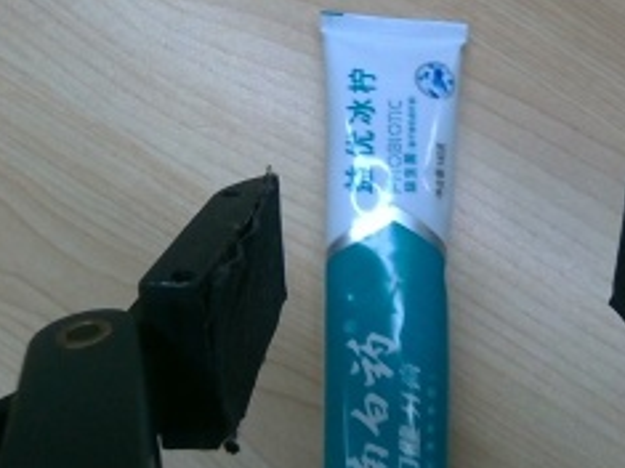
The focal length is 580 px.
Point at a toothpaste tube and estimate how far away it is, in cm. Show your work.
Location: (392, 57)
Edge pixels: (328, 255), (442, 255)
Size in pixels = 442 - 328 = 114 px
Real size ≈ 3.2 cm
Depth = focal length * real size / size in pixels = 580 * 3.2 / 114 = 16.3 cm
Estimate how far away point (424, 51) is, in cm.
17.7
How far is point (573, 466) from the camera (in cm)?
16.7
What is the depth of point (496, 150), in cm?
18.3
